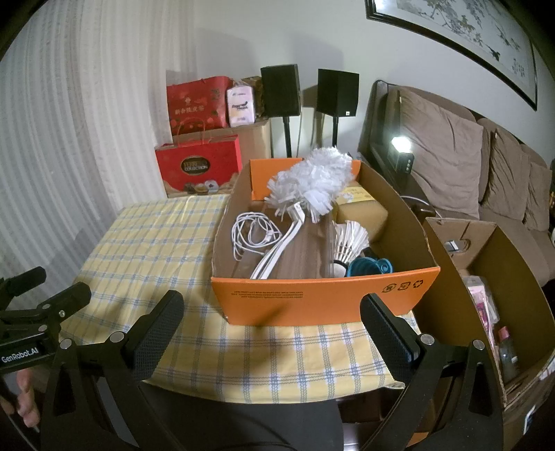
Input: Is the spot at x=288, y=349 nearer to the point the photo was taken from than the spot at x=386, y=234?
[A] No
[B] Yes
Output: [B]
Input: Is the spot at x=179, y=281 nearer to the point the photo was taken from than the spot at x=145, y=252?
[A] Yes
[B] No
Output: [A]
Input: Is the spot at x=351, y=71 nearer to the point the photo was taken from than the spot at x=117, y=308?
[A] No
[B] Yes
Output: [A]
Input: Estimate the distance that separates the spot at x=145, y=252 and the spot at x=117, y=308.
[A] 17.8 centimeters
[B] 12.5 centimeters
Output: [B]
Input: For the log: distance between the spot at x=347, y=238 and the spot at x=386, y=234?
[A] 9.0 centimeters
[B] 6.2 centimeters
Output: [A]
